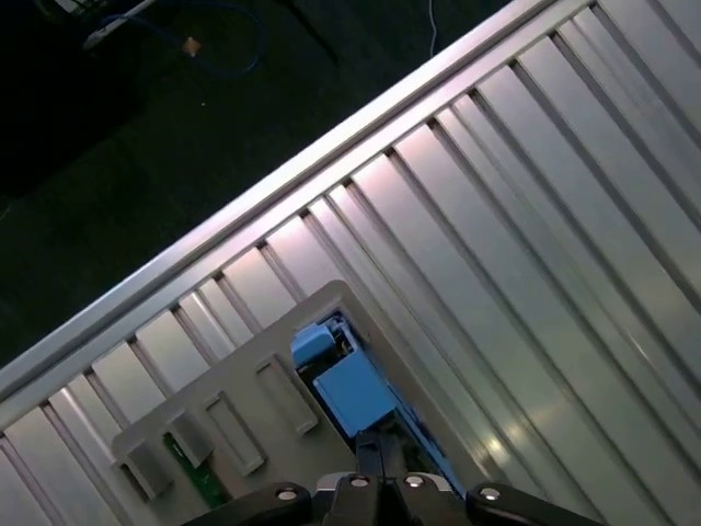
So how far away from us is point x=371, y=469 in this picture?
12.4 centimetres.
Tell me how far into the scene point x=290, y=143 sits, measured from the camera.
112.4 centimetres.
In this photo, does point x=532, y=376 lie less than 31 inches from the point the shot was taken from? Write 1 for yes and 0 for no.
1
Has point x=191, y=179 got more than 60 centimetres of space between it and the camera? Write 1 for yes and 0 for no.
1
